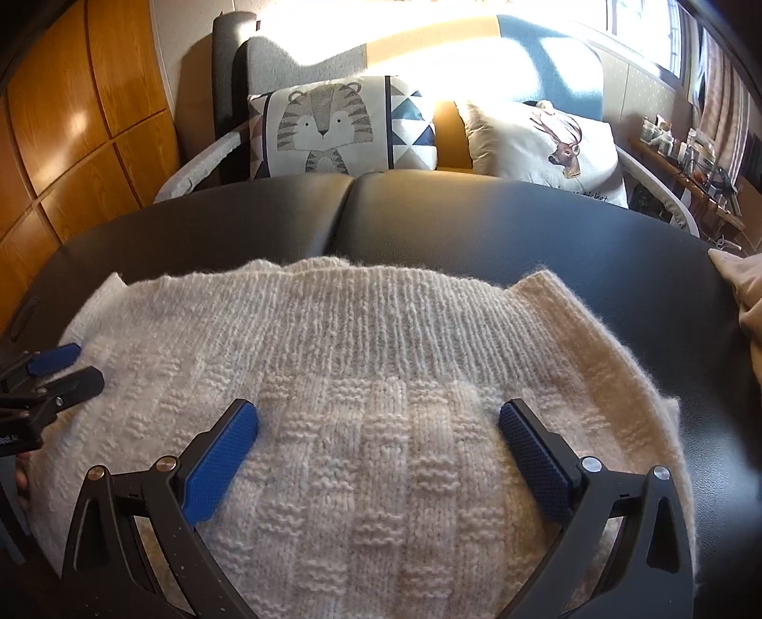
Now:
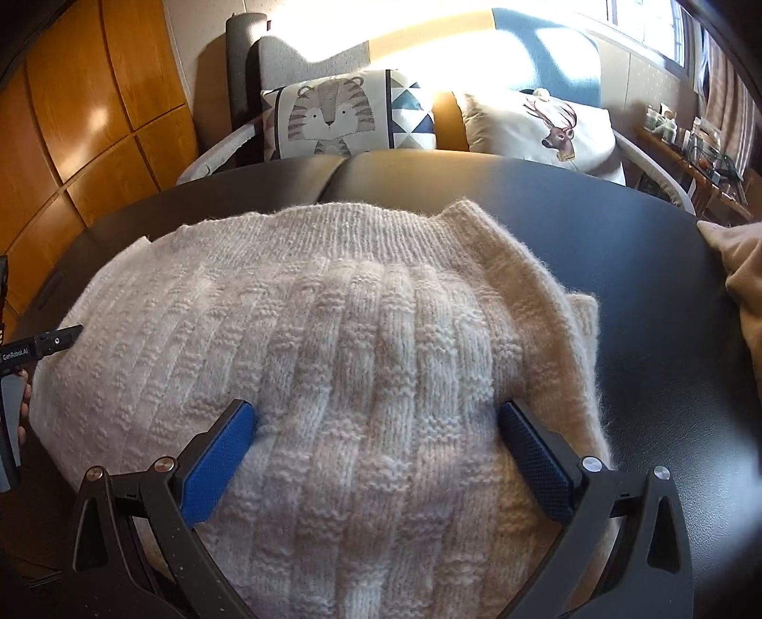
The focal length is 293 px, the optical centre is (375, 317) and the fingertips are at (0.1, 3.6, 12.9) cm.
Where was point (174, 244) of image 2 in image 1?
[155, 304]
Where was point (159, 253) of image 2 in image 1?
[136, 314]
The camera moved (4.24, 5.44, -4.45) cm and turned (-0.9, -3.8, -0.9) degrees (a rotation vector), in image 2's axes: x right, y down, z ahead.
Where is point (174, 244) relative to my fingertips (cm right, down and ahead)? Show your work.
Match in image 1: (155, 304)
Lens distortion: too large to triangulate
Depth ≈ 22.1 cm
Right of the camera ≈ -18.8 cm
Down from the camera ≈ -6.9 cm
Offset = (right, down, depth) - fingertips = (-18.8, -6.9, 22.1) - (0.1, 3.6, 12.9) = (-18.9, -10.5, 9.2) cm
Would closing now pinch that exact spot? no
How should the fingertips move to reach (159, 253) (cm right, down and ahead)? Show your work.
Match in image 1: (136, 314)
Lens distortion: too large to triangulate
Depth ≈ 22.0 cm
Right of the camera ≈ -20.8 cm
Down from the camera ≈ -6.1 cm
Offset = (right, down, depth) - fingertips = (-20.8, -6.1, 22.0) - (0.1, 3.6, 12.9) = (-20.9, -9.7, 9.1) cm
Would closing now pinch that exact spot? no
